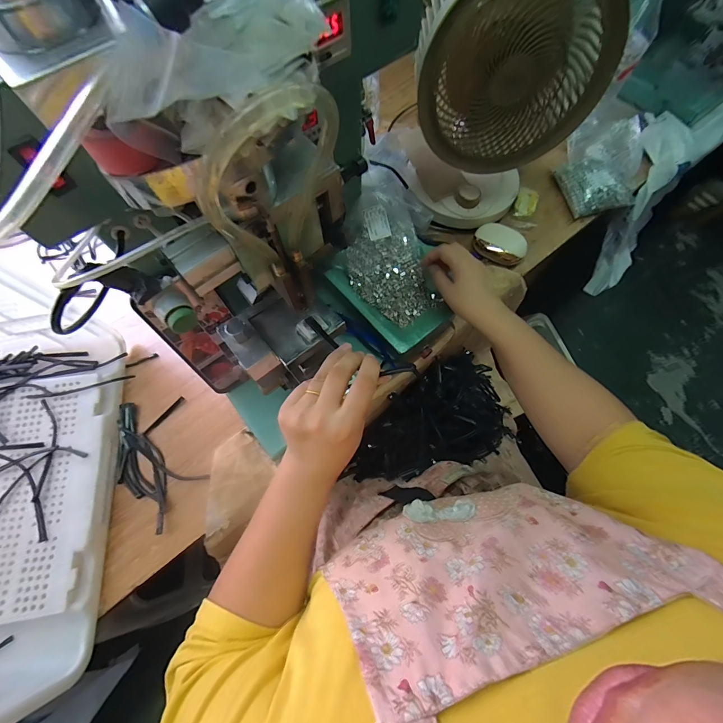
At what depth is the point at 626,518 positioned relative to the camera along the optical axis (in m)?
0.285

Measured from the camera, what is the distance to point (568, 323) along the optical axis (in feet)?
4.721

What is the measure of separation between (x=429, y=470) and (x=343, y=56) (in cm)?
49.4

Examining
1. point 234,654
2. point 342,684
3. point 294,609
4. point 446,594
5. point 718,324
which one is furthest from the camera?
point 718,324

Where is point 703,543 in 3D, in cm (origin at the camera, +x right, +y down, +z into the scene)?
(22.5, 12.0, 22.8)

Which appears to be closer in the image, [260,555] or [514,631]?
[514,631]

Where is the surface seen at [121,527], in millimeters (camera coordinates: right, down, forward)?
(-311, 215, 448)

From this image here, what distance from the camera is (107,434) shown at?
47.2 cm

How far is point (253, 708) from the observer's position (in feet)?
0.686

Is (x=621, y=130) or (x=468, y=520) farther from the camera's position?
(x=621, y=130)

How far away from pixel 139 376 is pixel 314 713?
48.5 centimetres

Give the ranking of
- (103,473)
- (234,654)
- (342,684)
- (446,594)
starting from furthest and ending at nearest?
(103,473) > (234,654) > (446,594) > (342,684)

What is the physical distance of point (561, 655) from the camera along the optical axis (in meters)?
0.192

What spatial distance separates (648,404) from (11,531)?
174.8cm

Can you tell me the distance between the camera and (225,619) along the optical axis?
289 millimetres

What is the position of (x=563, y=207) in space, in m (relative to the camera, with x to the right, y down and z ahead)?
(0.368, -0.281, 0.629)

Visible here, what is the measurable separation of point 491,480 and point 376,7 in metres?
0.503

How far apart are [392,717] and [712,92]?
111.2 centimetres

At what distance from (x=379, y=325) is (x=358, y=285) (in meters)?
0.069

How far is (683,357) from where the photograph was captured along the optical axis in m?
1.359

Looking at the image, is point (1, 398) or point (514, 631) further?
point (1, 398)

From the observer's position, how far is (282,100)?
0.444ft

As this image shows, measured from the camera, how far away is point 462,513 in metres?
0.318
